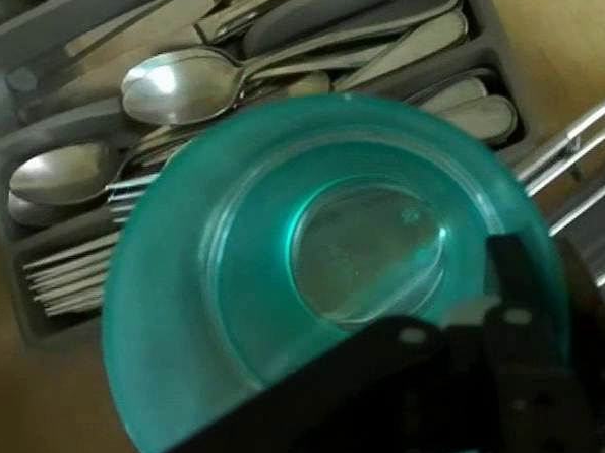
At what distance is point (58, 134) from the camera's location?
460 mm

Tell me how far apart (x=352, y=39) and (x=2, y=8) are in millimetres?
220

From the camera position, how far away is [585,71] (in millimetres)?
382

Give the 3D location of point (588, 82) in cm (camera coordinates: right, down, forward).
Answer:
(15.2, -7.7, 38.1)

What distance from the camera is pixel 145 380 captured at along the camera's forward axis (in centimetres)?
17.3

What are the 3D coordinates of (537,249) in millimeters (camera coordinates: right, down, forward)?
(49, 5, 153)

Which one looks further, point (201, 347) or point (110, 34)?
point (110, 34)

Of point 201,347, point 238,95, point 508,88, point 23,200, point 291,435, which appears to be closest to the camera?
point 291,435

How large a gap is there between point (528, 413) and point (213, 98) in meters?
0.354

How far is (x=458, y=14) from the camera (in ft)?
1.276

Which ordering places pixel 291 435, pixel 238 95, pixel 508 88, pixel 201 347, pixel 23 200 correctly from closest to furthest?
pixel 291 435
pixel 201 347
pixel 508 88
pixel 238 95
pixel 23 200

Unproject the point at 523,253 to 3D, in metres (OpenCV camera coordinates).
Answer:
(0.046, 0.006, 0.151)

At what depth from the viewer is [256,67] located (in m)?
0.419

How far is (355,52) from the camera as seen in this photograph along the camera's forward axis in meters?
0.412

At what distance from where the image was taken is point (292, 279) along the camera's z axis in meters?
0.191

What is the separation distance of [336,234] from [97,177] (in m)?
0.293

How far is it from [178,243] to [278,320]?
0.102 feet

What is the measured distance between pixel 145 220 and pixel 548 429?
114mm

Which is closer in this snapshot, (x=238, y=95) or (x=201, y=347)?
(x=201, y=347)

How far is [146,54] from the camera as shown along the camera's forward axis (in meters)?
0.451

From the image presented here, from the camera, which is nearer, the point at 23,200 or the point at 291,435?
the point at 291,435

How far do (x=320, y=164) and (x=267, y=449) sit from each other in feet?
0.318

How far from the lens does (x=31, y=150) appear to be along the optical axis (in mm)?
465
